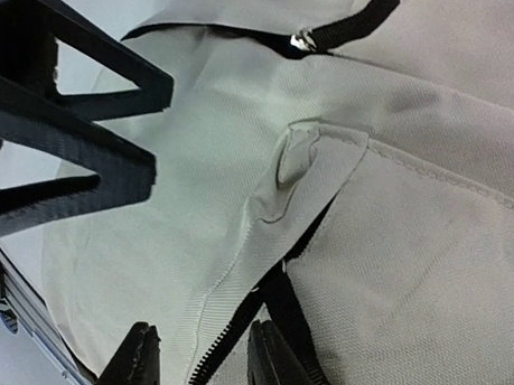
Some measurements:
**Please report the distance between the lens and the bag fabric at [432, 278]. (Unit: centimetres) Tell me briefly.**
10.2 cm, roughly.

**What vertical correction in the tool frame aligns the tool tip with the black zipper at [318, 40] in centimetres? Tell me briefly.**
Approximately 5.8 cm up.

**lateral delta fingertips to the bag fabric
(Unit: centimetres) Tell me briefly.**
Roughly 6.9 cm right.

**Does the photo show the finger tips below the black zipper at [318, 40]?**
Yes.

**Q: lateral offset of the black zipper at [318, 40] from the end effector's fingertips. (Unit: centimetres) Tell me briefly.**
About 4.3 cm right, I think.

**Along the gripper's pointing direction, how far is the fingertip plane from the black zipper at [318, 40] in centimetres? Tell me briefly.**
9.0 cm in the pointing direction.

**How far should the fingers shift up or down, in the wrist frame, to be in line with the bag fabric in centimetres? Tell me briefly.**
0.4 cm up in the wrist view.

